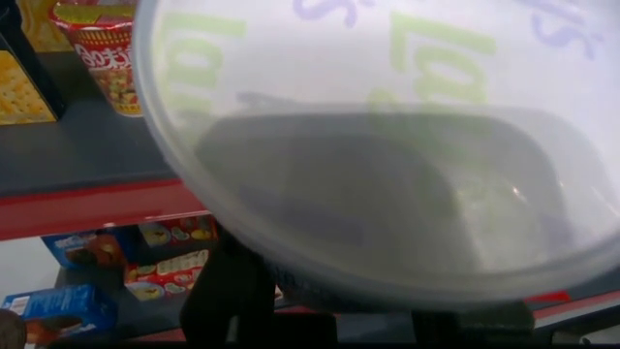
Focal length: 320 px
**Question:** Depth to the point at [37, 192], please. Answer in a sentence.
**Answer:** I'd estimate 27 cm.

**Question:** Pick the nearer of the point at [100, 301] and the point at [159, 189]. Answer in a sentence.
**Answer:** The point at [159, 189] is closer to the camera.

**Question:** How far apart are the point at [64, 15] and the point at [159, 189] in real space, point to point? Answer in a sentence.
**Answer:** I'd say 16 cm.

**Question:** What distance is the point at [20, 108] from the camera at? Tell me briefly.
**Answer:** Close to 31 cm.

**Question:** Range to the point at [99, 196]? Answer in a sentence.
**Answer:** It's about 28 cm away.

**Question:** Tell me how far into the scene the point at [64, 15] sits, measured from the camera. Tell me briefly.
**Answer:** Approximately 26 cm.

